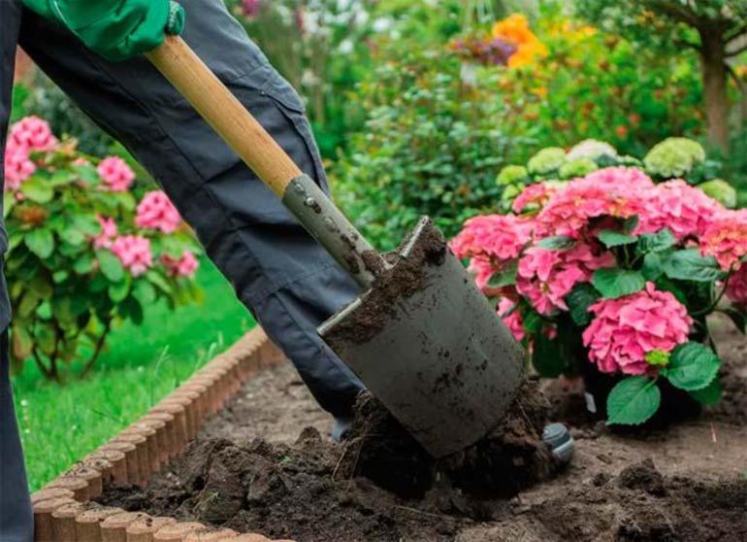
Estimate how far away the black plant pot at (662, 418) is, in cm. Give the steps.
Edge pixels: (584, 389), (700, 413)
True size ~ 31.4 cm
Apparent size = sqrt((700 - 584)**2 + (413 - 389)**2) = 118 px
Focal length ~ 1170 px
Depth = focal length * true size / apparent size = 1170 * 31.4 / 118 = 311.3 cm
